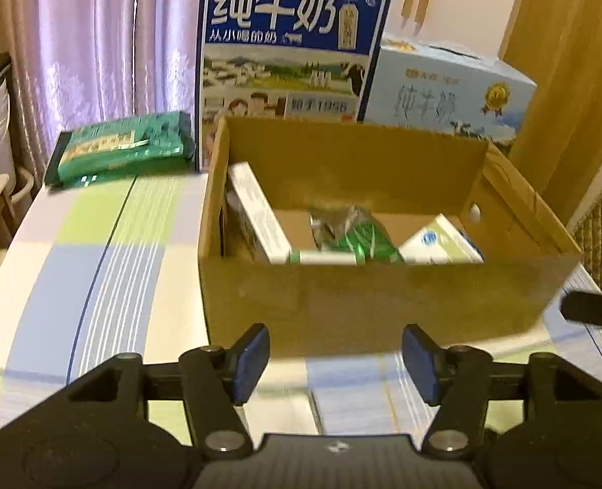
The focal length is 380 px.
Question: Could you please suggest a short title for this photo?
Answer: Robot gripper facing an open box

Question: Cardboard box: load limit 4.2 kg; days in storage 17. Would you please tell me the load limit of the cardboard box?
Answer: The load limit of the cardboard box is 4.2 kg.

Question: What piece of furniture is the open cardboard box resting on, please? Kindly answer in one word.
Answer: Table

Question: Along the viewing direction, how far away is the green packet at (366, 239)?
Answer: roughly 334 millimetres

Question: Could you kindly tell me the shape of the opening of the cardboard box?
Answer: The opening of the cardboard box is rectangular.

